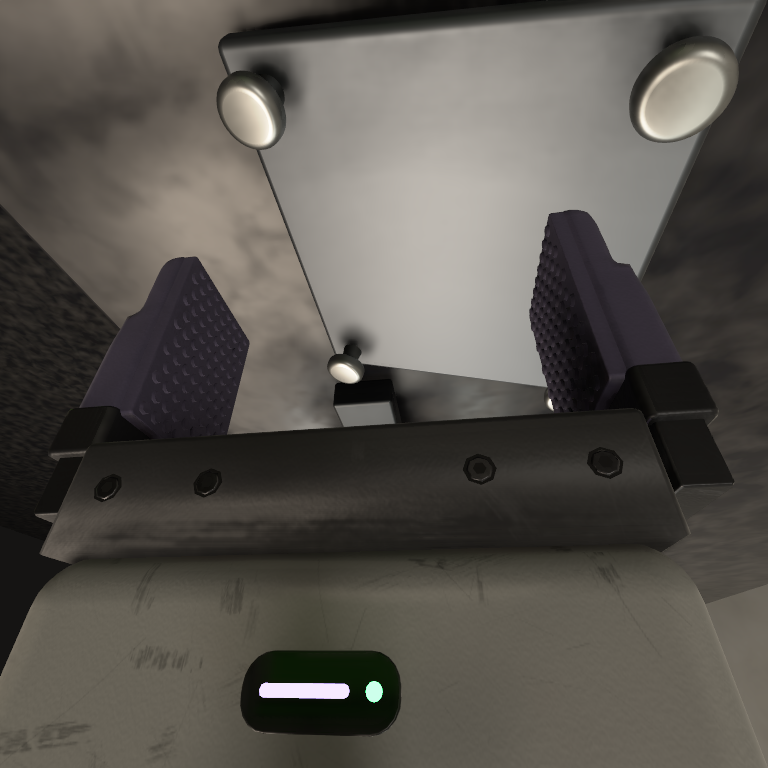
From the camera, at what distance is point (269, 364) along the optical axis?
344mm

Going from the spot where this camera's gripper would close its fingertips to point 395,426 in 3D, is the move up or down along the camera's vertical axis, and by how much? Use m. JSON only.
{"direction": "down", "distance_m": 0.036}

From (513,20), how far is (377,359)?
20.2 centimetres

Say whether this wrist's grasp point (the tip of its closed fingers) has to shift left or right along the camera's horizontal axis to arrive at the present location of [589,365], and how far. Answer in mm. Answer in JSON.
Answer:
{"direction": "right", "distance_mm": 45}

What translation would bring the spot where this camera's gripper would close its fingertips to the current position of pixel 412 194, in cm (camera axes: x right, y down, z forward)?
(1.6, -5.6, 6.3)

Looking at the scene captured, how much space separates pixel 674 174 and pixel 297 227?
0.17 meters

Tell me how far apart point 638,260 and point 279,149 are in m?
0.17

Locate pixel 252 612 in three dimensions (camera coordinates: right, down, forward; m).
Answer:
(-0.017, 0.030, 0.055)

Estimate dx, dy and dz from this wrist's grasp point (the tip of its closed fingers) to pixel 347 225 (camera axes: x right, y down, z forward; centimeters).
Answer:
(-1.6, -5.1, 8.6)

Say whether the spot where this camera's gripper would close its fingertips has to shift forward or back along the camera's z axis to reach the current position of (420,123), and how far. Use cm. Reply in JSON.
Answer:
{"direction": "forward", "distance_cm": 3.7}

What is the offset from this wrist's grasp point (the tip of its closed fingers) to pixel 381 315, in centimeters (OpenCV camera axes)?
(0.1, -1.4, 13.6)

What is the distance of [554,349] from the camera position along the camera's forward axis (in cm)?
10.9

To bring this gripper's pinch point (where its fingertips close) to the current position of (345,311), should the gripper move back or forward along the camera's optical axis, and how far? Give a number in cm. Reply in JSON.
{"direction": "forward", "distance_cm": 14.2}

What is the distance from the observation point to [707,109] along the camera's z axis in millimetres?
121

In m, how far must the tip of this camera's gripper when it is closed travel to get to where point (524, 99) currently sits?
0.09

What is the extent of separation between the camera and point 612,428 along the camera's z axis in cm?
6.4

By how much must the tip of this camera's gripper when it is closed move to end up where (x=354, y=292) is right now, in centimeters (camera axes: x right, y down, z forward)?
(-1.5, -2.6, 12.5)

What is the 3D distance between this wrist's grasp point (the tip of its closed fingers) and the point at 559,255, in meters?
0.05

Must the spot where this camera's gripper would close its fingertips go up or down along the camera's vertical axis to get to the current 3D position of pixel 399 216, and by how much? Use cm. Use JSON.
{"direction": "up", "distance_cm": 5.1}

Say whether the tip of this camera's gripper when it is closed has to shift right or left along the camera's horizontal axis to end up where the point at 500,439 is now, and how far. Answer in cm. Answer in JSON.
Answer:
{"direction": "right", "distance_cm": 2.1}
